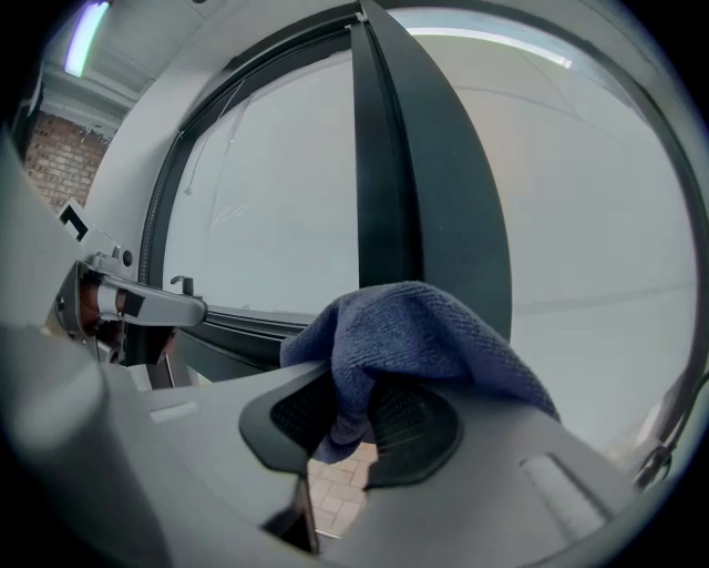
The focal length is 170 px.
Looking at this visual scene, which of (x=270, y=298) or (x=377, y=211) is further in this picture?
(x=270, y=298)

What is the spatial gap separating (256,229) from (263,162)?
15.5 centimetres

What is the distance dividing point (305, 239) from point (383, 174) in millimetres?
153

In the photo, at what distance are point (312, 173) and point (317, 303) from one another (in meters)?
0.207

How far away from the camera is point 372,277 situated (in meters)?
0.126

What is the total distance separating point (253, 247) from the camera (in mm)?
270

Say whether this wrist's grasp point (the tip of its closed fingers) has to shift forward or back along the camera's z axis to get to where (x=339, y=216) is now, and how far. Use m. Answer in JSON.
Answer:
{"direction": "forward", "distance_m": 0.118}

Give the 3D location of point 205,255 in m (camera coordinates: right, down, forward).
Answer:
(-0.354, -0.061, 0.320)

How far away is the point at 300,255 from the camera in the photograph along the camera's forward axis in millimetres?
240

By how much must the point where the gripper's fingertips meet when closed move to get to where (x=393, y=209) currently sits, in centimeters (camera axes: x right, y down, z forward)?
(3.7, -10.7, 1.2)

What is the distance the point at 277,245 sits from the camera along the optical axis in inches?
9.98

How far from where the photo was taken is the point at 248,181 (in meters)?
0.289

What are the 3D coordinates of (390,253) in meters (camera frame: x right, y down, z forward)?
(0.026, -0.020, 0.119)

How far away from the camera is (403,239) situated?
0.381ft

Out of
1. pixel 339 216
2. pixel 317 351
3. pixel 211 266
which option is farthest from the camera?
pixel 211 266

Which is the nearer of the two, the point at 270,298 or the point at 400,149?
the point at 400,149

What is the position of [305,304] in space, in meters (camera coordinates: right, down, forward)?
(-0.070, 0.033, 0.234)

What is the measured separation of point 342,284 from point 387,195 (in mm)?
127

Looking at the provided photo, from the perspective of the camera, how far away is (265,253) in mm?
260

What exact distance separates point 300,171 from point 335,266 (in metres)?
0.183

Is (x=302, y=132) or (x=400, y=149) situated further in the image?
(x=302, y=132)

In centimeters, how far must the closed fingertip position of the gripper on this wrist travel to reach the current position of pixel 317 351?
2.2

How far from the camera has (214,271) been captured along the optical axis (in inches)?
11.97

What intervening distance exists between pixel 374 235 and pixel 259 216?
9.86 inches

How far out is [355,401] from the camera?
0.079 meters

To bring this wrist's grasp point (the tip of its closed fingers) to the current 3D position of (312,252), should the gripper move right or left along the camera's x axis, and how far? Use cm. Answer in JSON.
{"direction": "left", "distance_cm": 5.2}

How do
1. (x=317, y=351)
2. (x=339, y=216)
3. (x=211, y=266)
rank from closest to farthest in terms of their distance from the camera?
1. (x=317, y=351)
2. (x=339, y=216)
3. (x=211, y=266)
